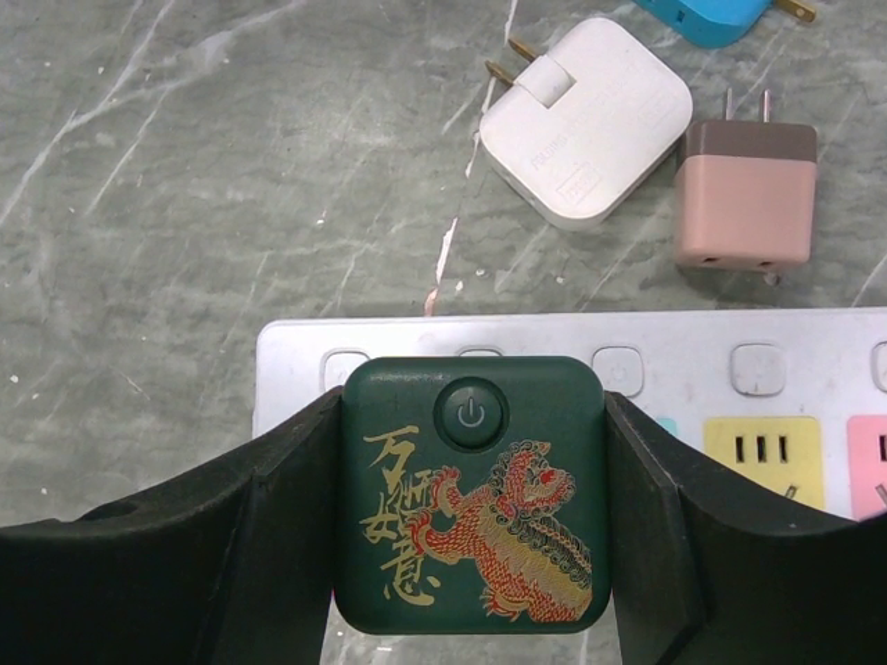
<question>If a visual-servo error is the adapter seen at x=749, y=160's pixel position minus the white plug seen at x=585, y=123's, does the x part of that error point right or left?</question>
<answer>right</answer>
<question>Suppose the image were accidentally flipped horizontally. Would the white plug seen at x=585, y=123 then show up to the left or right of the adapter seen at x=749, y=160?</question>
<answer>right</answer>
